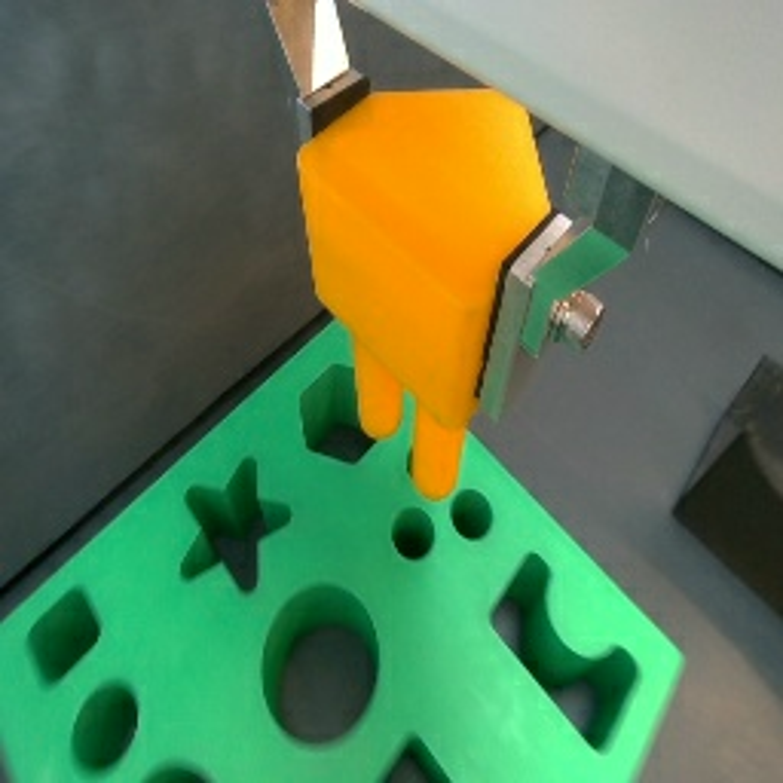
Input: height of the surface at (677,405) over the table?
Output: 0 mm
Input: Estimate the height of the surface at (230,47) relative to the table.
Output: 119 mm
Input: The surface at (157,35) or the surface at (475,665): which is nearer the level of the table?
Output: The surface at (475,665)
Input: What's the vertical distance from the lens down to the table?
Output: 276 mm
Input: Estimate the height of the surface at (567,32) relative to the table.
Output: 246 mm
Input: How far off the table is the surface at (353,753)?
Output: 48 mm
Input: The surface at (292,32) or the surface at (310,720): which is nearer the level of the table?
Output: The surface at (310,720)
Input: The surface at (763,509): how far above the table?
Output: 47 mm
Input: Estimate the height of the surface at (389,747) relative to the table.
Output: 49 mm
